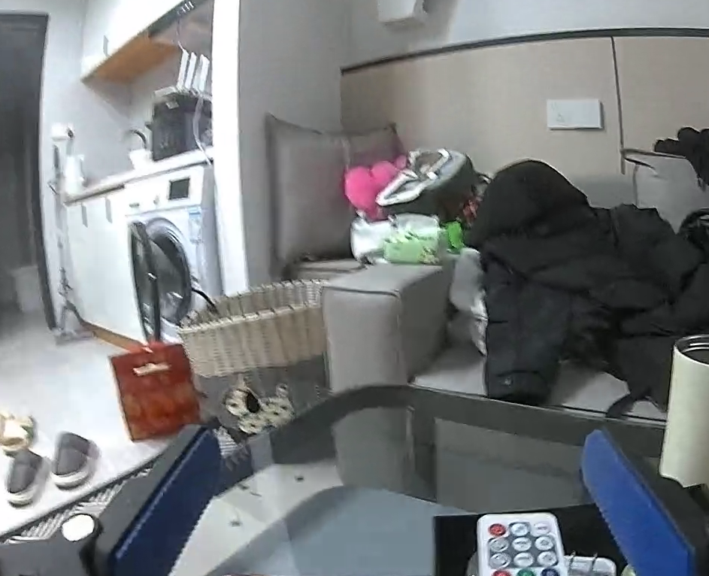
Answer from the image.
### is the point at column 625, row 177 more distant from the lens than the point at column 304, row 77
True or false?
false

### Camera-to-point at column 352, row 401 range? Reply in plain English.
In camera coordinates, the point at column 352, row 401 has a depth of 0.59 m.

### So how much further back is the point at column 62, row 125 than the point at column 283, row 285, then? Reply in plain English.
From the camera, the point at column 62, row 125 is more distant than the point at column 283, row 285 by 1.13 m.

